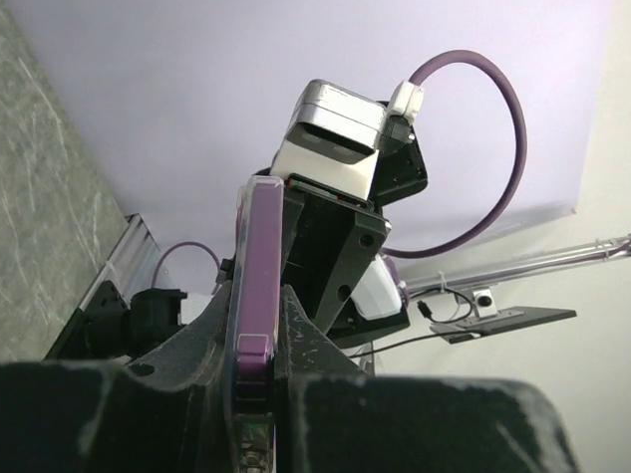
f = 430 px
range the surface at 168,353 to the surface at 479,211 - 917 mm
relative depth the surface at 479,211 wrt the surface at 212,370 - 845 mm
the surface at 442,76 to the surface at 332,260 depth separation - 493 mm
the surface at 442,76–the surface at 532,272 distance - 423 mm
the surface at 532,272 depth - 876 mm
farther from viewpoint the surface at 168,353 vs the surface at 81,279 - the surface at 81,279
